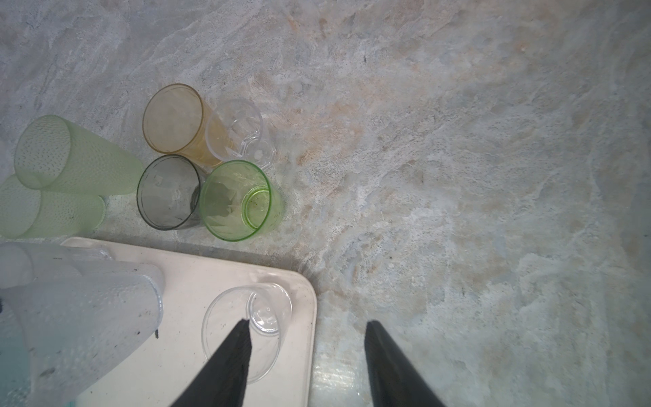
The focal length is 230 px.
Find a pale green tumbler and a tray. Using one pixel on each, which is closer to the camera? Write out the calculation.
Pale green tumbler: pixel (64, 160), depth ≈ 23.7 cm
Tray: pixel (150, 379), depth ≈ 28.9 cm
Comparison: 23.7 < 28.9
Closer: pale green tumbler
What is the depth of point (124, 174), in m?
0.305
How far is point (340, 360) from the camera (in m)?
0.255
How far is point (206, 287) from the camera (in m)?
0.292
